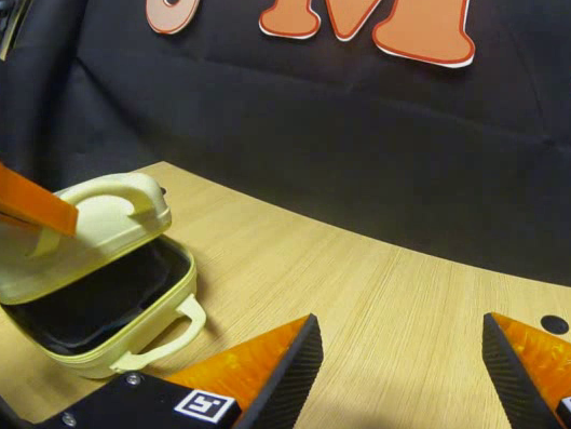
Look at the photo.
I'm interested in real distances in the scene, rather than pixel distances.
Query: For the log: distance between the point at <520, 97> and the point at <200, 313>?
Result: 21.3 in.
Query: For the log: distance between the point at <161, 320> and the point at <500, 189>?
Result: 20.8 in.
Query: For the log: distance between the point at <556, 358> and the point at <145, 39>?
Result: 37.8 in.
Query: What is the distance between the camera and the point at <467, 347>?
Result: 16.1 in.
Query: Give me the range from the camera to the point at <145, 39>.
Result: 28.8 in.
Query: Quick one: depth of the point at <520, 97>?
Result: 14.5 in.
